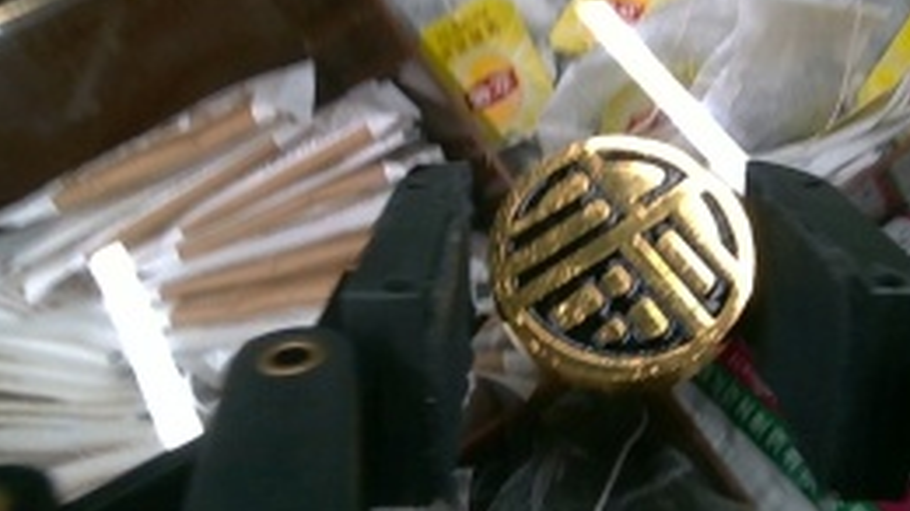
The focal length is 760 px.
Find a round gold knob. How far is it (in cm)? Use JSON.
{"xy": [624, 264], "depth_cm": 8.8}
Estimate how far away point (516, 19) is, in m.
0.169
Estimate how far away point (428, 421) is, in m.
0.072
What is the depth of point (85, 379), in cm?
12.7
